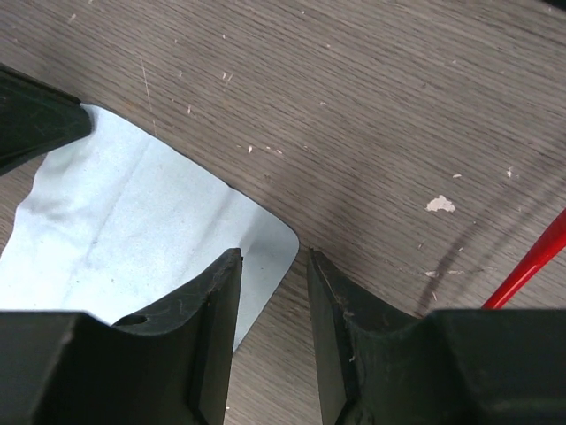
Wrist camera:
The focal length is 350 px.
Could you estimate how far the sunglasses near (531,264) is from the fingertips of the gripper? ~9.1 centimeters
How far does the camera sit from the pale blue cloth near (133,222)? ~17.0 centimeters
Q: lateral offset of the pale blue cloth near (133,222) from the end effector's fingertips. 6.9 centimeters to the left
